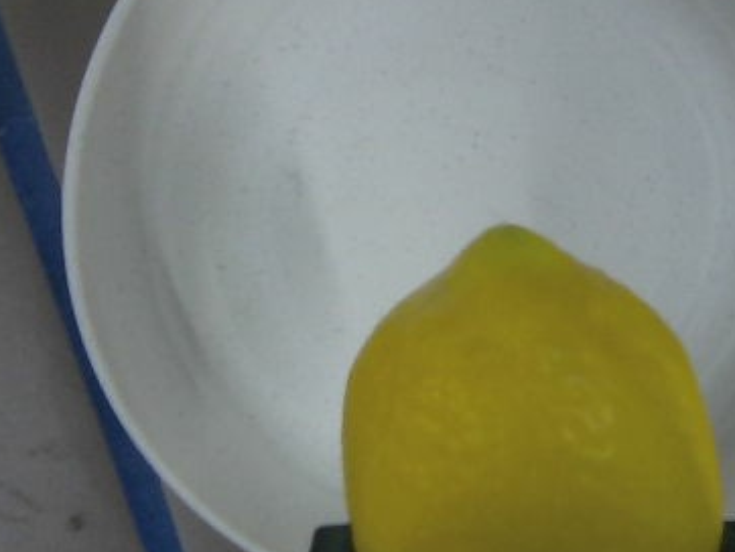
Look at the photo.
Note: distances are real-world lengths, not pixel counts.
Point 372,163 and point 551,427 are 12 cm apart.
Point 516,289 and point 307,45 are 11 cm apart.
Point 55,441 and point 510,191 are 13 cm apart.
